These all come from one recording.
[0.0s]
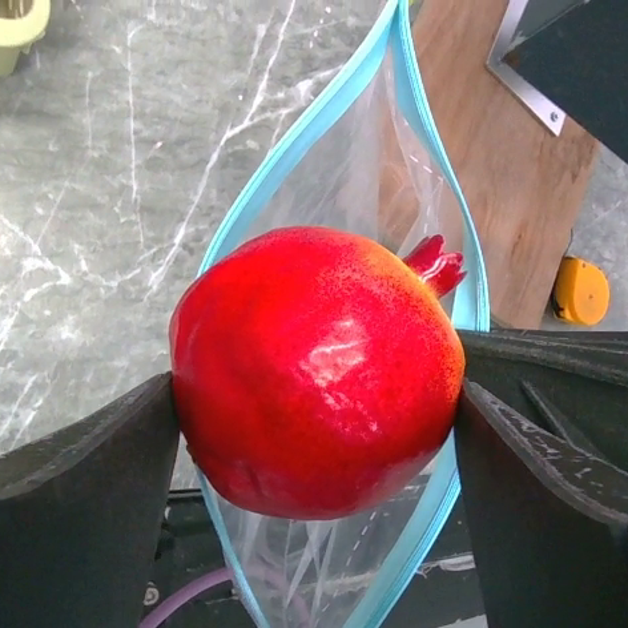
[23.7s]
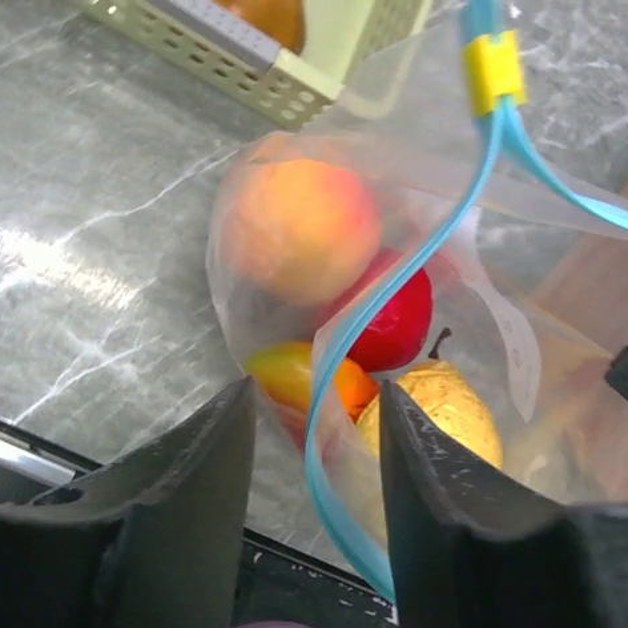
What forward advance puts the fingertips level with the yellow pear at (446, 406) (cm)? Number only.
5.1
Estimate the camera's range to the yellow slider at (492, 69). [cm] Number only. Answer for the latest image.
13.1
